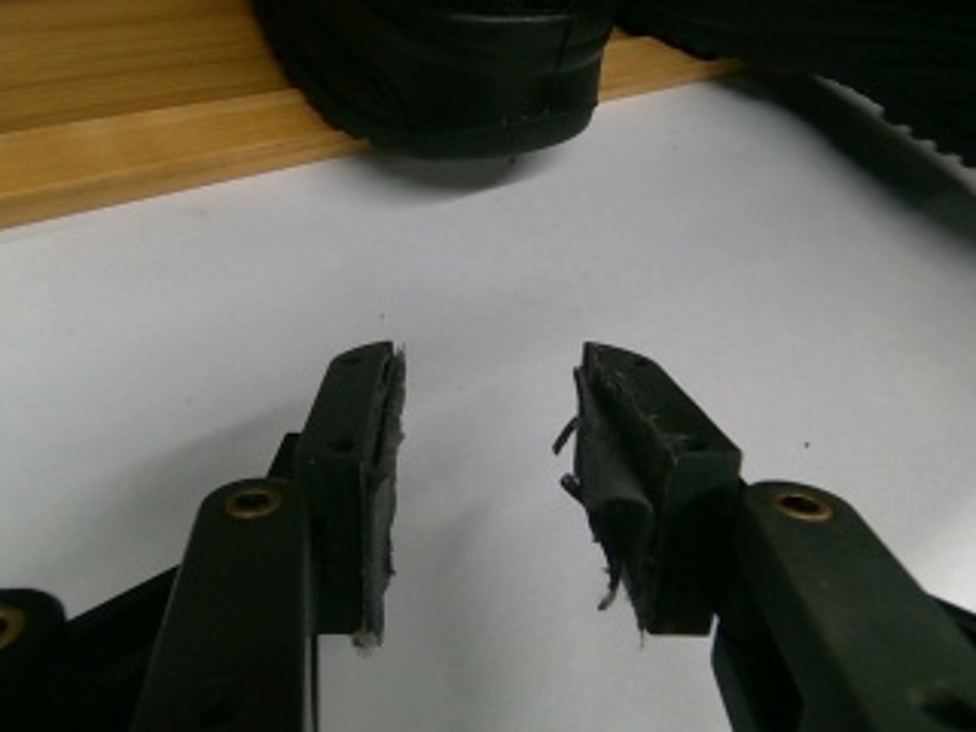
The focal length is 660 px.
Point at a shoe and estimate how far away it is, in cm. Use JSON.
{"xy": [440, 77], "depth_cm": 15.9}
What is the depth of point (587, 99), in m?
0.180
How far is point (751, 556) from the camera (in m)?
0.068
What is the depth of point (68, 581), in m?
0.115
